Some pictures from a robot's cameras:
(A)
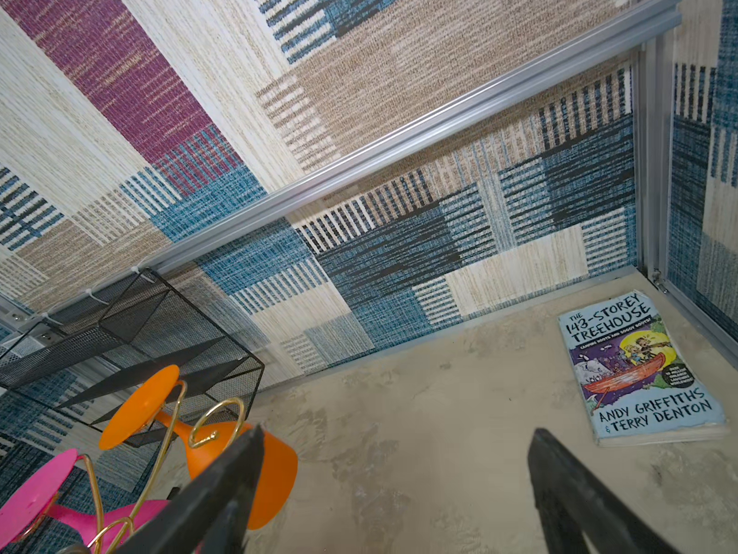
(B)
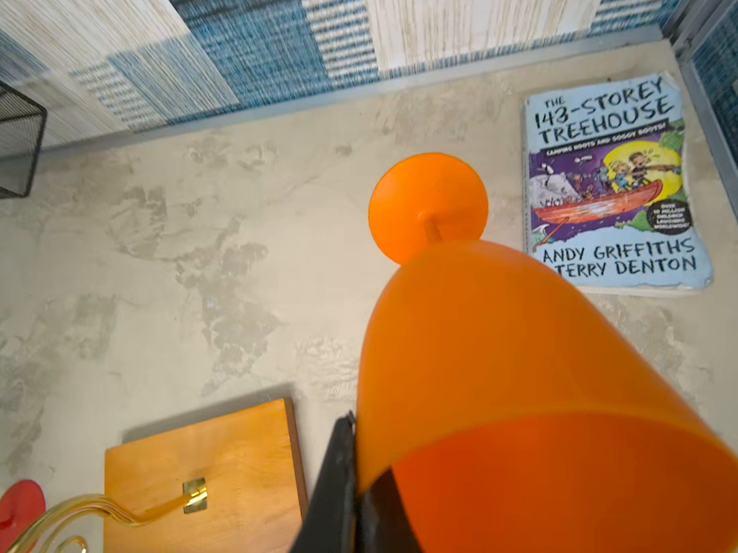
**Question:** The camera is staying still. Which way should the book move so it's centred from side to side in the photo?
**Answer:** left

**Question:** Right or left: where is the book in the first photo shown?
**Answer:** right

